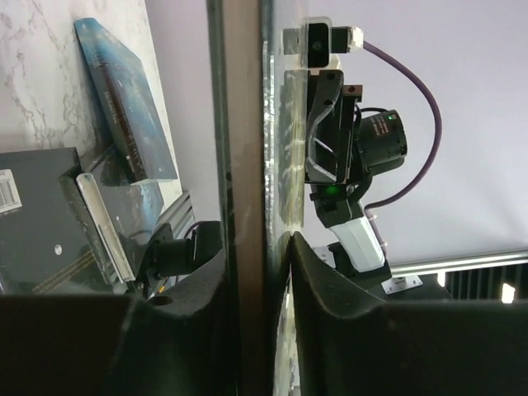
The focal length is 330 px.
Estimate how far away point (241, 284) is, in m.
0.083
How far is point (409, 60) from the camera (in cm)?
76.1
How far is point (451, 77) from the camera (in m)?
0.774
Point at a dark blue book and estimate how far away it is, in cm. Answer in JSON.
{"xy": [116, 69], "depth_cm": 43.1}
